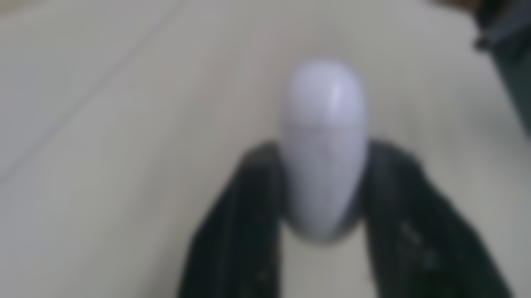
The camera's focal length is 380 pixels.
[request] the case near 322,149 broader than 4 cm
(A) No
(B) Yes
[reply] A
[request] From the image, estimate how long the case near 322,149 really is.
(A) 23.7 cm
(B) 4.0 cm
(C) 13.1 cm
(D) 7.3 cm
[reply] B
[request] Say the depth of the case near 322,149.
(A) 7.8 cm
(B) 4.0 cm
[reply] A
